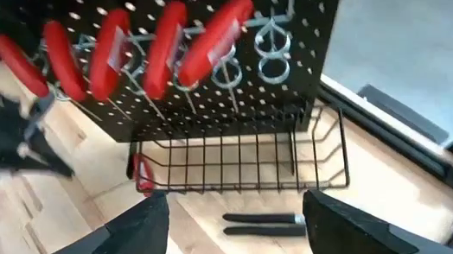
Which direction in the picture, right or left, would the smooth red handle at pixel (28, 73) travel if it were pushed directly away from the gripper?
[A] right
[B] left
B
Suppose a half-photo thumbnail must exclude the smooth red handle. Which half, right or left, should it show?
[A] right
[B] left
A
